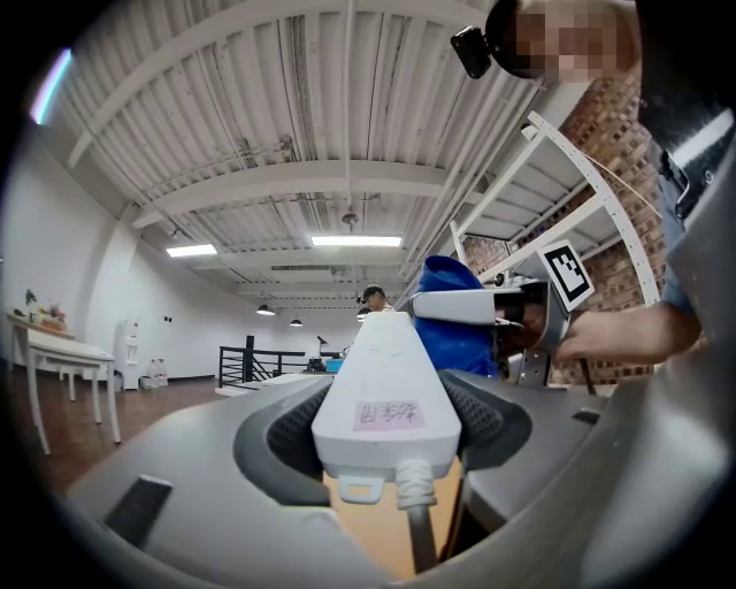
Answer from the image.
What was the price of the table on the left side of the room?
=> The photo cannot show that.
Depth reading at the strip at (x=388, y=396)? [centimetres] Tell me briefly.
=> Roughly 8 centimeters from the viewpoint.
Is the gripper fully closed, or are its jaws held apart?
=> The jaws are held apart, with an object between them.
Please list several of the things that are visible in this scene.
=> Gripper, white device with a cable, blue fabric-like item, shelving, table, ceiling lights, railing, people.
